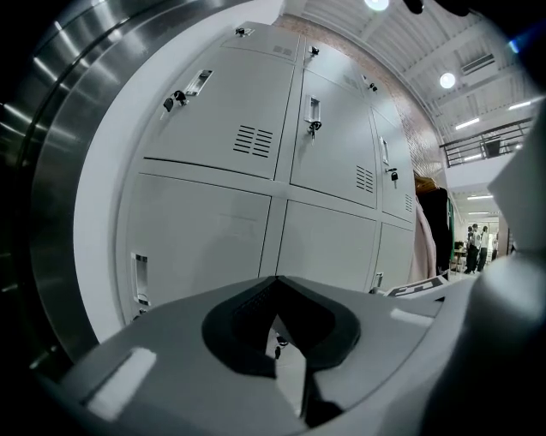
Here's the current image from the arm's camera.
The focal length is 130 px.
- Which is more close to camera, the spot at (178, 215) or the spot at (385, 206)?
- The spot at (178, 215)
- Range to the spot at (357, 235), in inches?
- 10.8 inches
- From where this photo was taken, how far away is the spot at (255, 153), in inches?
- 8.8 inches
